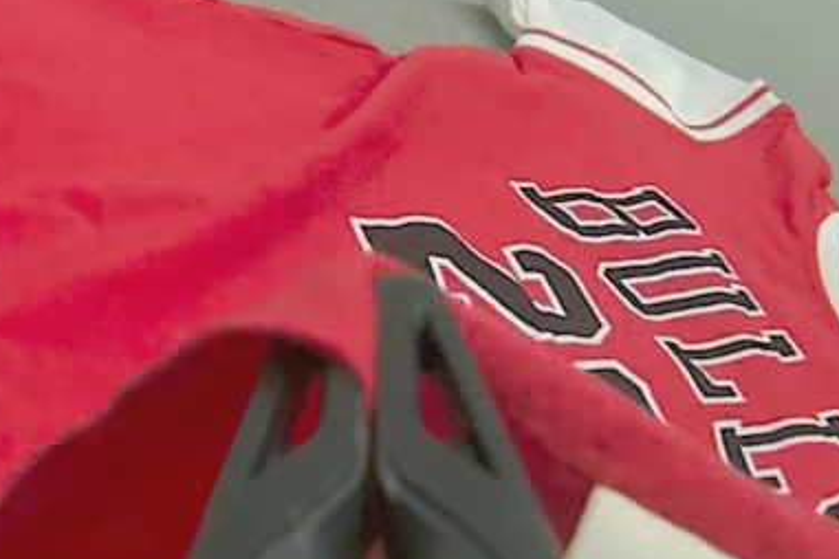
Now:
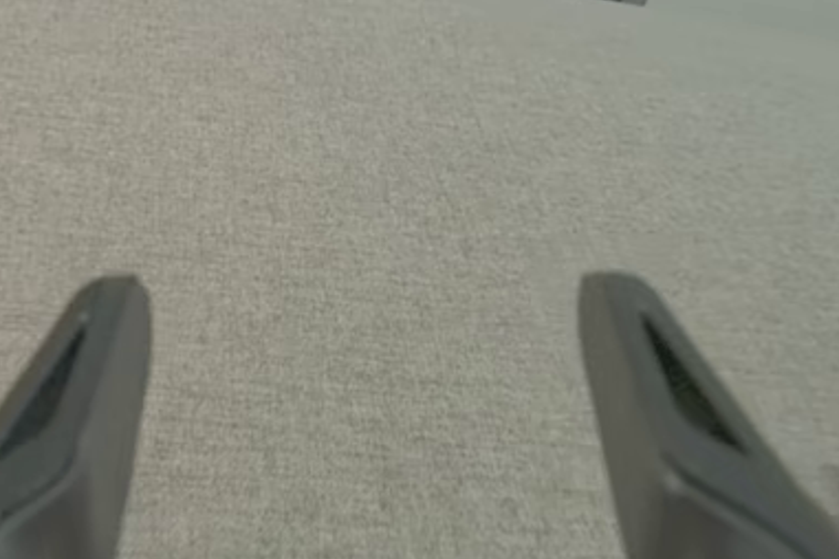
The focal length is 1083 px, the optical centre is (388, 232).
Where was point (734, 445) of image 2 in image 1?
on the gripper
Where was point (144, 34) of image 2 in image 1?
out of view
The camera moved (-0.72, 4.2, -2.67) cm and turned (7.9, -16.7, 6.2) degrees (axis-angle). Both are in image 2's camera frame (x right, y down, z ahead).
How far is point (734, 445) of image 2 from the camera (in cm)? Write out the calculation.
Match in image 1: it moves with the camera, so can't triangulate
Depth ≈ 8.2 cm
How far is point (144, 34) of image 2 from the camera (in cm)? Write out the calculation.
Match in image 1: out of view, so can't triangulate
Depth ≈ 35.3 cm
